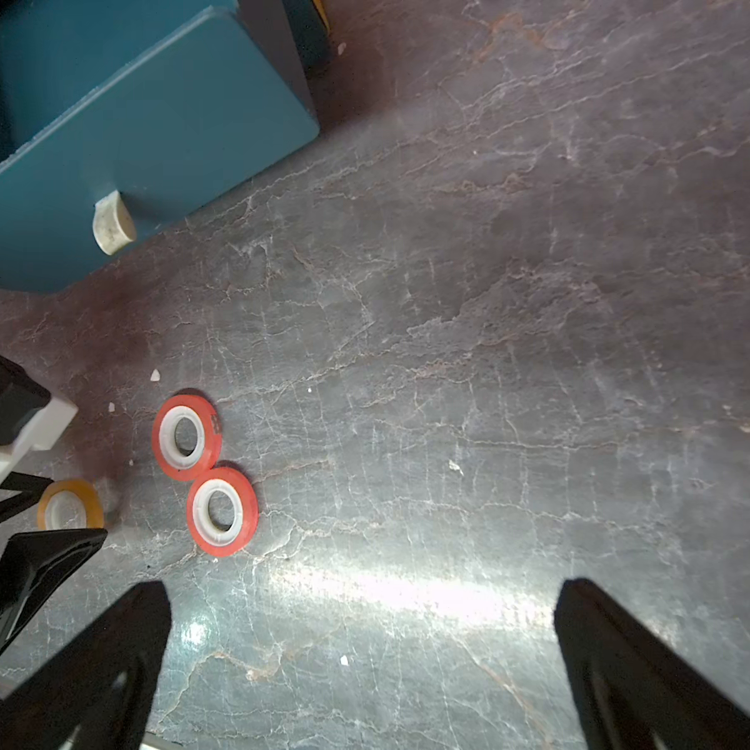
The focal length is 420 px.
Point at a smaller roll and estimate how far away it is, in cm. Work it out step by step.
Location: (69, 498)
Endpoints: (38, 505), (100, 502)
Size in the image = √((100 - 38)² + (505 - 502)²) = 62 px
True size ≈ 4.4 cm
Distance from the camera = focal length × true size / size in the image = 420 × 4.4 / 62 = 29.8 cm
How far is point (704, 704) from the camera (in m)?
0.054
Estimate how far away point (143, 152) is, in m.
0.162
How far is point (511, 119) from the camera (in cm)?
22.6
